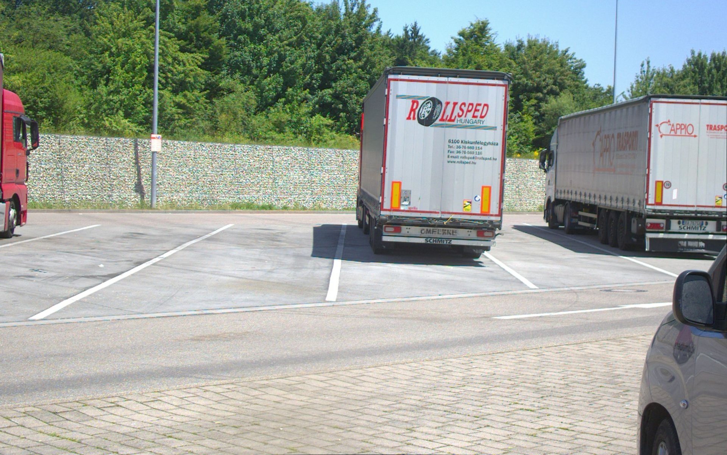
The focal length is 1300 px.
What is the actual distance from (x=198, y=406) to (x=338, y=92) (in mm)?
50734

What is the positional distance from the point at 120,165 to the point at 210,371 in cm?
3748

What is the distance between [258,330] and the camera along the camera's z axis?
579 inches

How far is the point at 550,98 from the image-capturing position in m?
71.3

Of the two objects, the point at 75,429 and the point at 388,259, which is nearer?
the point at 75,429

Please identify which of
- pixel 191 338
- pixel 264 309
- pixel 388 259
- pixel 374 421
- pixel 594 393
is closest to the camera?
pixel 374 421

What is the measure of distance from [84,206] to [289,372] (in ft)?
118

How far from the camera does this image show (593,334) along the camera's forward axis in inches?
566

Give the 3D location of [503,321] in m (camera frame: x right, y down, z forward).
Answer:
(1.77, 1.21, 16.07)

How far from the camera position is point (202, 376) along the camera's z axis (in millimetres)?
10531

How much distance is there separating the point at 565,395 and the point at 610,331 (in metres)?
5.53

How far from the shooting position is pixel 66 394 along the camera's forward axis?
951 centimetres

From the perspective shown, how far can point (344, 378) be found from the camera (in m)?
9.69

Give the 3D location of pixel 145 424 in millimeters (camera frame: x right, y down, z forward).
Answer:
(-1301, 1208, 7834)

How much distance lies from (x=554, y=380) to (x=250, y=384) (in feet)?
8.00

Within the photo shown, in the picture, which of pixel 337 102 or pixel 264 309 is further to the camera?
pixel 337 102

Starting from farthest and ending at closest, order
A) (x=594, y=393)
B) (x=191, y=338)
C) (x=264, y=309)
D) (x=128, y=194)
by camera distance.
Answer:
(x=128, y=194) > (x=264, y=309) > (x=191, y=338) > (x=594, y=393)

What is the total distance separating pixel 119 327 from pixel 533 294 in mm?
8717

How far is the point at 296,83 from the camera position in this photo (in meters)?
57.6

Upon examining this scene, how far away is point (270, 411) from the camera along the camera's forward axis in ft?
27.4

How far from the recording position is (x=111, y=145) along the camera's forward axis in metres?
47.4

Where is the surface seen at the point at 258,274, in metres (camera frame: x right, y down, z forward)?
(-1.81, 0.90, 22.83)

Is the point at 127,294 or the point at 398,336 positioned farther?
the point at 127,294
